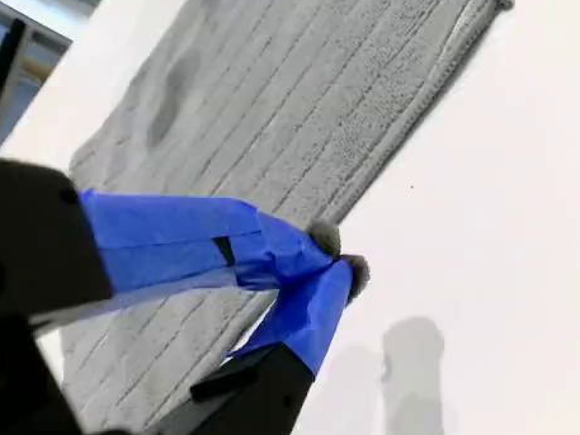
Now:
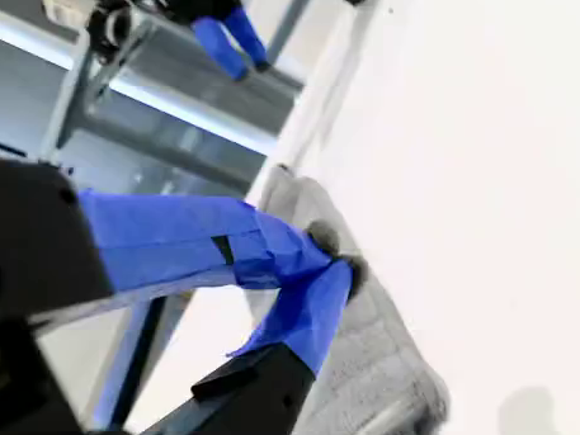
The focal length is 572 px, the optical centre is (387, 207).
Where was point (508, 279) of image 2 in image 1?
[406, 159]
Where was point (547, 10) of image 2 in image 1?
out of view
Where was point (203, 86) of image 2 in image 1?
out of view
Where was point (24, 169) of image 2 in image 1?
on the gripper
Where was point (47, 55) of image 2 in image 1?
out of view
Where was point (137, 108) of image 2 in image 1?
out of view
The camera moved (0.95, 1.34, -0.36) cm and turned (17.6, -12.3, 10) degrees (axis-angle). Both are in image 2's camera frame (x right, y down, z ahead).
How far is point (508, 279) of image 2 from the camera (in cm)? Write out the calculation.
Same point in image 1: (406, 159)
Lens distortion: small
With the camera's turn undone = (406, 159) rotated by (-17.6, 12.3, -10) degrees = (541, 324)
Disparity in y = 324 − 279 = 45 px
Pixels from centre = 324 − 207 = 117 px
Depth = (focal length × move down − pixels from centre × move ahead) ÷ disparity = (572 × 1.34 − 117 × (-0.36)) ÷ 45 = (766.48 − (-42.12)) ÷ 45 = 808.6 ÷ 45 = 18.0 cm
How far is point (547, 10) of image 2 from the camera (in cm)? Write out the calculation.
Same point in image 1: out of view, so can't triangulate
Depth ≈ 24.0 cm
